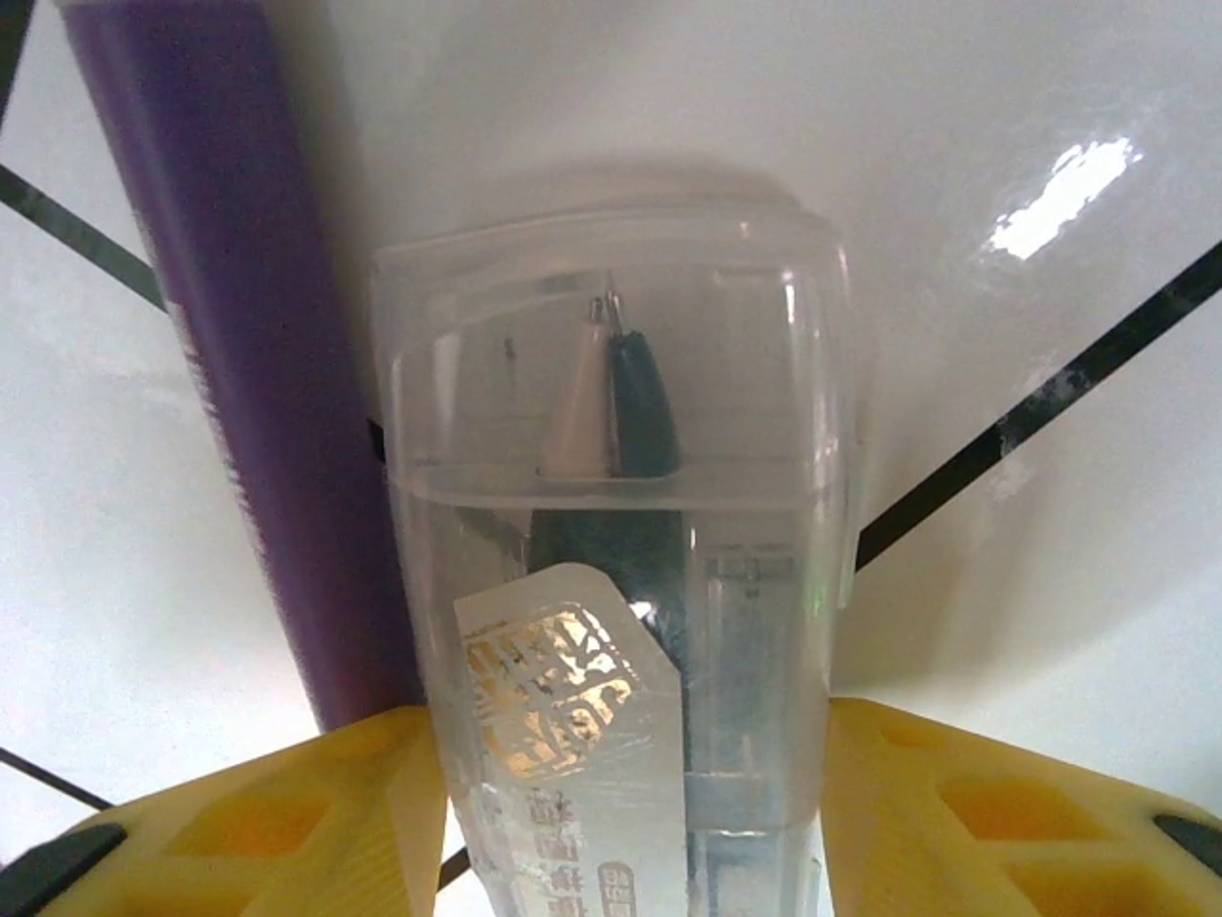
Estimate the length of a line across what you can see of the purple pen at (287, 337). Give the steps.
Real span ≈ 1.5 cm
Opposite edges: (196, 371), (344, 317)
Span in pixels = sqrt((344 - 196)^2 + (371 - 317)^2) = 158 px
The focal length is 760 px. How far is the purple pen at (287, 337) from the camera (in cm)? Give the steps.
Distance from the camera = focal length * real span / span in pixels = 760 * 1.5 / 158 = 7.2 cm
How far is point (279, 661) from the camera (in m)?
0.11
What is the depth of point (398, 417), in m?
0.08
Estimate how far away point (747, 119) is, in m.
0.07
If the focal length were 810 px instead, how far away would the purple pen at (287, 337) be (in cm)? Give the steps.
Distance from the camera = focal length * real span / span in pixels = 810 * 1.5 / 158 = 7.7 cm
